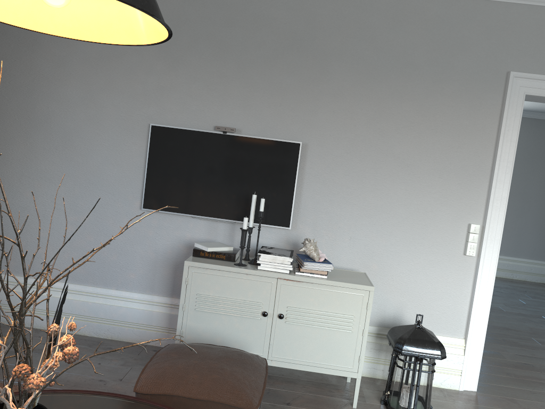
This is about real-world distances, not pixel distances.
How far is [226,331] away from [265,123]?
141 centimetres

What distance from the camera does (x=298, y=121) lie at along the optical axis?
326cm

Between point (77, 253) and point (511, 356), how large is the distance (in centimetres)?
369

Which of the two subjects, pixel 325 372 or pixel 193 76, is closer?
pixel 325 372

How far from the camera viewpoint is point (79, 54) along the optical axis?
332 cm

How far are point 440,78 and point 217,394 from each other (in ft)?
8.04

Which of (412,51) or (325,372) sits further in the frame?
(412,51)

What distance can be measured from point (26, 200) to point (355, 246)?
7.82ft

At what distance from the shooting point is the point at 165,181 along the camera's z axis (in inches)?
130

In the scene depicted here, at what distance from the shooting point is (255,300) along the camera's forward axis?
2.84m

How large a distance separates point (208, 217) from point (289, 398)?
1295 millimetres

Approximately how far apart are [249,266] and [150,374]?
1.00 metres

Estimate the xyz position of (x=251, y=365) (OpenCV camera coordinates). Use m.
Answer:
(-0.10, 0.79, 2.28)

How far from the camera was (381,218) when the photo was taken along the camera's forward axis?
3.28 metres

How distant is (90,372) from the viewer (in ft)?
9.48

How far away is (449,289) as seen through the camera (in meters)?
3.28

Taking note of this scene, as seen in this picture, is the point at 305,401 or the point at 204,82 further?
the point at 204,82

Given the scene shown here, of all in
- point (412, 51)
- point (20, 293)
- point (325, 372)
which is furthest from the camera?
point (20, 293)

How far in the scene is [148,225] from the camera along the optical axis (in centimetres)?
338

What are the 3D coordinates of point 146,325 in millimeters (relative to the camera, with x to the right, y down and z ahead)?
(-906, 893, 3397)

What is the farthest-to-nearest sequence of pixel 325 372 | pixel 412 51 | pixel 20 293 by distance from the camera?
pixel 20 293 → pixel 412 51 → pixel 325 372

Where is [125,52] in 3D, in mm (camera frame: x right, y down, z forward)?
(-1029, -1041, 3301)

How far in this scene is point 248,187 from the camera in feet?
10.8
